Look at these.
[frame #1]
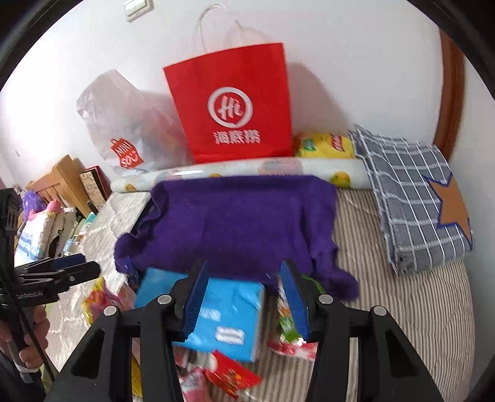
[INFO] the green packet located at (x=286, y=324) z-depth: 0.17 metres
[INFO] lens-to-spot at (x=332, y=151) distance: 0.37 metres
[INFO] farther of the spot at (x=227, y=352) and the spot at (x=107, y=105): The spot at (x=107, y=105)
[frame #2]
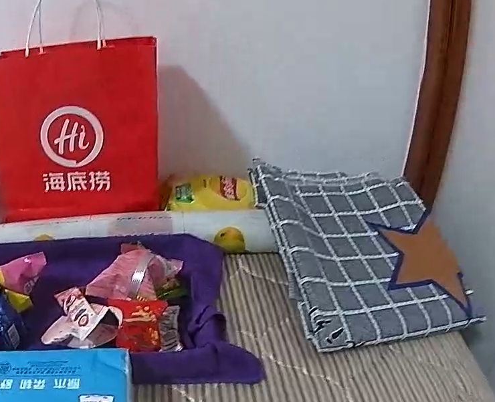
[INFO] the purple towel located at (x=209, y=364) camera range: 0.36 metres
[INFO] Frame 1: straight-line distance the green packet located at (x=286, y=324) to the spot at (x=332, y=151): 0.36 metres
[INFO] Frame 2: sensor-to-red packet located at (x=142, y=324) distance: 0.35 metres
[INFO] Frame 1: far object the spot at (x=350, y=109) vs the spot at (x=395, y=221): The spot at (x=350, y=109)
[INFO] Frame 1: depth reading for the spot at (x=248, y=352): 0.15 metres
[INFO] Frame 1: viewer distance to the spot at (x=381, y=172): 0.25 metres
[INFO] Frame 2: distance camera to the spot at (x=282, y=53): 0.63 metres
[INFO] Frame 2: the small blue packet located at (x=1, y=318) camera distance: 0.34 metres
